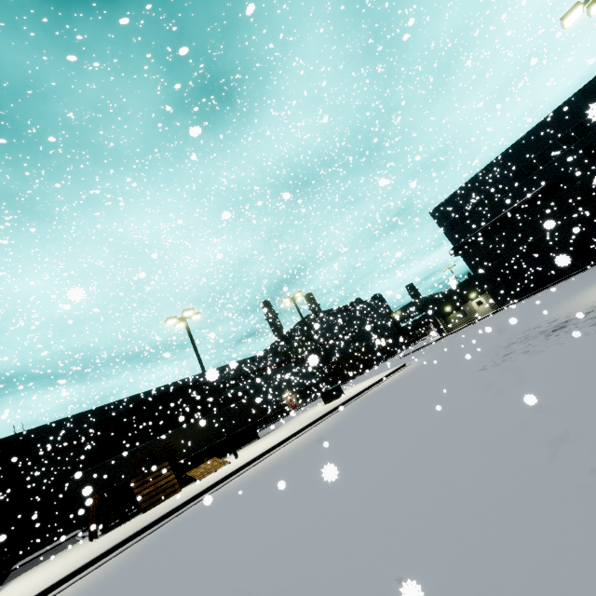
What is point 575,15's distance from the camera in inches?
471

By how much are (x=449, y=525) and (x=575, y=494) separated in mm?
1145

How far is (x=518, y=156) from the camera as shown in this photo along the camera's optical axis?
108 ft

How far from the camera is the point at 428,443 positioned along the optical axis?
18.0 ft

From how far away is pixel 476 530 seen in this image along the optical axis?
9.04ft

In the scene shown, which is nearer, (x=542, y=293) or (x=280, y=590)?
(x=280, y=590)

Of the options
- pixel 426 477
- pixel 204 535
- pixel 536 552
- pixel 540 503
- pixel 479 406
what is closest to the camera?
pixel 536 552

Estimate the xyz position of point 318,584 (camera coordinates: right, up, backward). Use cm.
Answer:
(21, -303, -316)

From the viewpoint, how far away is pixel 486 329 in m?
6.40

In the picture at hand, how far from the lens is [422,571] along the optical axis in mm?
2607

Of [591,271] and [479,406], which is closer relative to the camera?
[479,406]

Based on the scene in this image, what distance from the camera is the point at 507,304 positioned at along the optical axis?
116 feet

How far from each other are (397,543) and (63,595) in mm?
10528

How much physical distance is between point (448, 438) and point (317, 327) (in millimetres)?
3345

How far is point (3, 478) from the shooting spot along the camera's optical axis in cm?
2798

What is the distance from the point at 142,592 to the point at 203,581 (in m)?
1.90

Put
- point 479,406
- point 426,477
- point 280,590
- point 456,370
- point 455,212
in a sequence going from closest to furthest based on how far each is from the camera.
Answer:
1. point 280,590
2. point 426,477
3. point 479,406
4. point 456,370
5. point 455,212

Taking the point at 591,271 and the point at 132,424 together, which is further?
the point at 132,424

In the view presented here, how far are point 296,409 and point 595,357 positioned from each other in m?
45.6

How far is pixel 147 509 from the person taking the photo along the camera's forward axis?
14742 mm

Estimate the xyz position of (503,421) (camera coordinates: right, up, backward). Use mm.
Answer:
(3313, -1991, -4809)

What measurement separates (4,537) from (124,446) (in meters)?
19.9

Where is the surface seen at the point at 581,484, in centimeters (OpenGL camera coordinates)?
(253, -167, -266)
